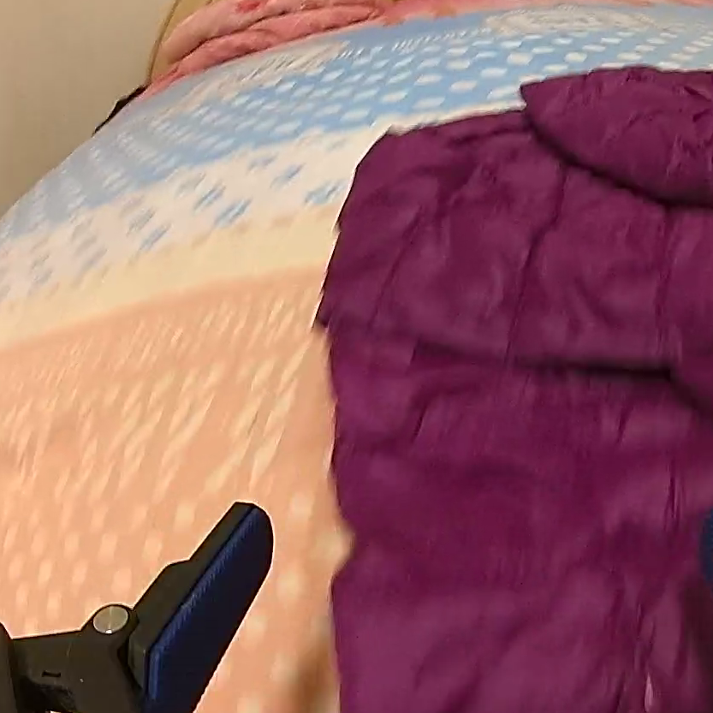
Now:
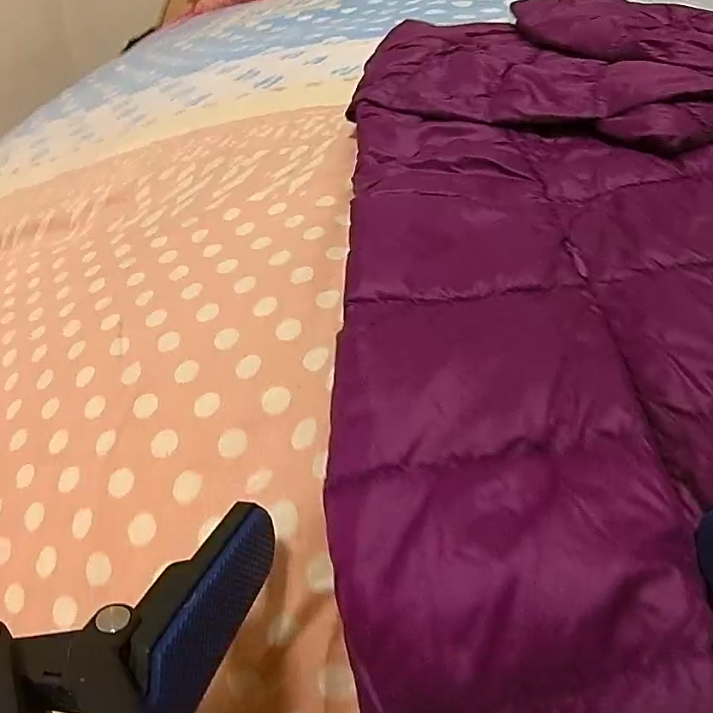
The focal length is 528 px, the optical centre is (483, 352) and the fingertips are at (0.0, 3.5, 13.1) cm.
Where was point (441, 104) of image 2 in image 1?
[441, 331]
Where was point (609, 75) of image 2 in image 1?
[680, 268]
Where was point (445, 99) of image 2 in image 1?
[447, 320]
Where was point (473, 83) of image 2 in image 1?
[485, 283]
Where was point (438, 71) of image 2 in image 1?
[435, 253]
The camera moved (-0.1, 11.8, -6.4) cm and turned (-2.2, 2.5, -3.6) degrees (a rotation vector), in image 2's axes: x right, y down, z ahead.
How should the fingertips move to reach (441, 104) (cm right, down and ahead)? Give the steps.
In image 1: (441, 331)
Lens distortion: too large to triangulate
Depth ≈ 25.7 cm
Right of the camera ≈ -2.2 cm
Down from the camera ≈ -13.1 cm
Offset = (right, down, depth) − fingertips = (-2.2, -13.1, 25.7) − (0.0, 3.5, 13.1) = (-2.2, -16.6, 12.6) cm
Between the fingers? no
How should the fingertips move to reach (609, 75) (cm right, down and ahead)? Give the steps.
In image 1: (680, 268)
Lens distortion: too large to triangulate
Depth ≈ 26.1 cm
Right of the camera ≈ 7.1 cm
Down from the camera ≈ -15.6 cm
Offset = (right, down, depth) − fingertips = (7.1, -15.6, 26.1) − (0.0, 3.5, 13.1) = (7.1, -19.1, 13.0) cm
Between the fingers? no
